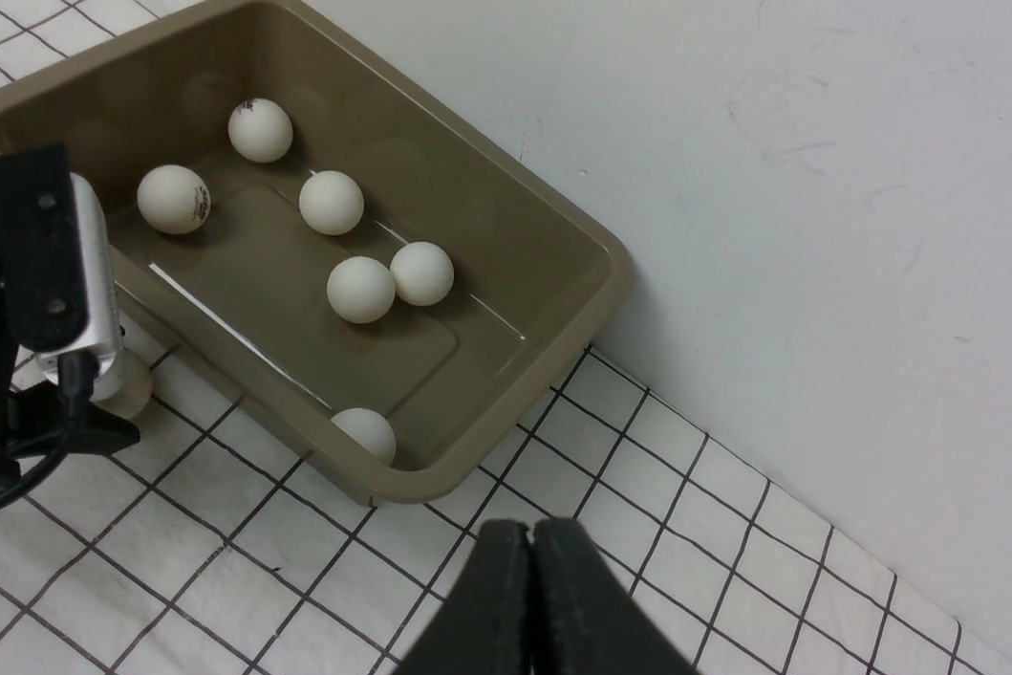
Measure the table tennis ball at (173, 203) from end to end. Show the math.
Physical span ≈ 4.0 cm
Endpoints: (173, 164), (173, 233)
Span in pixels = 233 - 164 = 69 px
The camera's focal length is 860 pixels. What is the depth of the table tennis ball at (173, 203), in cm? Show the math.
Distance = focal length * physical span / span in pixels = 860 * 4.0 / 69 = 49.9 cm
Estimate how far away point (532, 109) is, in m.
0.498
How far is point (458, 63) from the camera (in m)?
0.510
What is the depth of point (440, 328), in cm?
54.8
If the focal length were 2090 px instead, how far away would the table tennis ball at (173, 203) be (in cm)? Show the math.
Distance = focal length * physical span / span in pixels = 2090 * 4.0 / 69 = 121.2 cm
